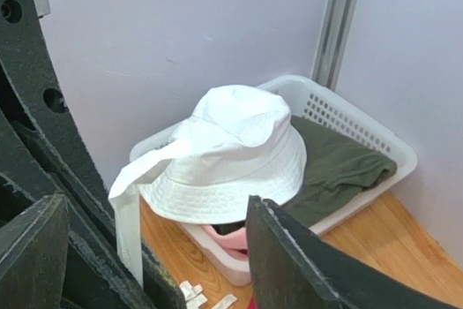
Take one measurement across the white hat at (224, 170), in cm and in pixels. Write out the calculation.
Real span ≈ 16.6 cm
Endpoints: (196, 105), (244, 218)
Span in the image = √((244 - 196)² + (218 - 105)²) = 123 px
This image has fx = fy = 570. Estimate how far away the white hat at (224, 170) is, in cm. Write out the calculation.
Distance from the camera = focal length × real span / span in the image = 570 × 16.6 / 123 = 76.9 cm
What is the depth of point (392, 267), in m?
0.79
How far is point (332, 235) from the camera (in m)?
0.84
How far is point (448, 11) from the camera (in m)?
0.71
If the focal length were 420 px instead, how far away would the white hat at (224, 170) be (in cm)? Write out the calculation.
Distance from the camera = focal length × real span / span in the image = 420 × 16.6 / 123 = 56.7 cm
